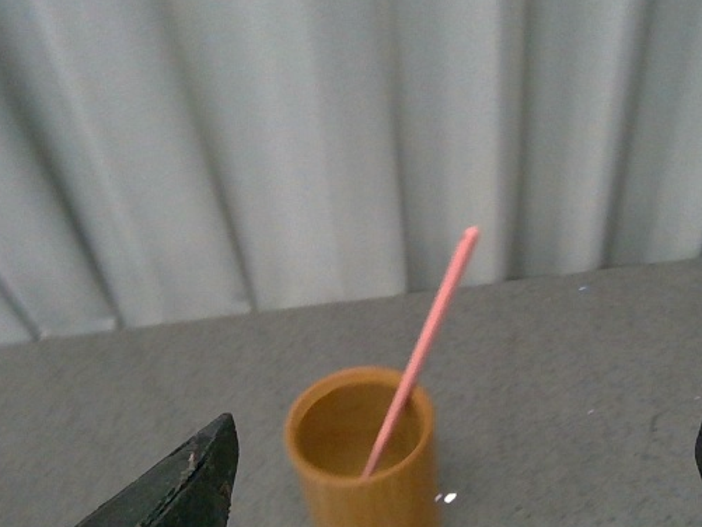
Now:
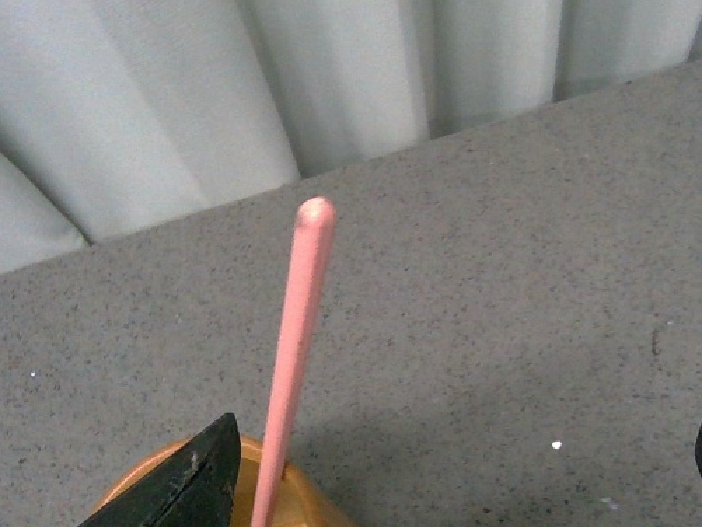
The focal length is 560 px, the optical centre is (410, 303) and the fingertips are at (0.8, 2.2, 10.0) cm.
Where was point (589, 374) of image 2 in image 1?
[602, 436]
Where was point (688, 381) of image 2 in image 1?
[676, 450]
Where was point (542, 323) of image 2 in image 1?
[572, 400]
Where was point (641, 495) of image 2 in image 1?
[633, 516]
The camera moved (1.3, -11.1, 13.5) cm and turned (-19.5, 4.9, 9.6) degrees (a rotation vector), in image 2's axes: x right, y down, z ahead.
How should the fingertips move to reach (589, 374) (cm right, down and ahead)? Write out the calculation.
In image 1: (602, 436)
Lens distortion: small
With the camera's turn undone = (602, 436) rotated by (19.5, -4.9, -9.6) degrees = (551, 214)
Shift in y = 214 - 374 = -160 px
Pixels from centre = 214 - 303 = -89 px
Depth = (focal length * move down - pixels from centre * move ahead) / shift = (560 * (-11.1) - (-89) * 13.5) / (-160) = (-6216 - (-1201.5)) / (-160) = -5014.5 / (-160) = 31.3 cm
Right of the camera = (x - centre x) * depth / focal length = (589 - 410) * 31.3 / 560 = 10.0 cm
Down from the camera = (y - centre y) * depth / focal length = (374 - 303) * 31.3 / 560 = 4.0 cm
From the fingertips = (right, down, depth) - fingertips = (10.0, 4.0, 31.3) - (0.8, 2.2, 10.0) = (9.2, 1.8, 21.3) cm
Between the fingers? no
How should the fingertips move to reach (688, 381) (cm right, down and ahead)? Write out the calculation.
In image 1: (676, 450)
Lens distortion: small
With the camera's turn undone = (676, 450) rotated by (19.5, -4.9, -9.6) degrees = (619, 215)
Shift in y = 215 - 381 = -166 px
Pixels from centre = 215 - 303 = -88 px
Depth = (focal length * move down - pixels from centre * move ahead) / shift = (560 * (-11.1) - (-88) * 13.5) / (-166) = (-6216 - (-1188)) / (-166) = -5028 / (-166) = 30.3 cm
Right of the camera: about 15.2 cm
Down from the camera: about 4.3 cm
From the fingertips = (right, down, depth) - fingertips = (15.2, 4.3, 30.3) - (0.8, 2.2, 10.0) = (14.4, 2.1, 20.3) cm
Between the fingers? no
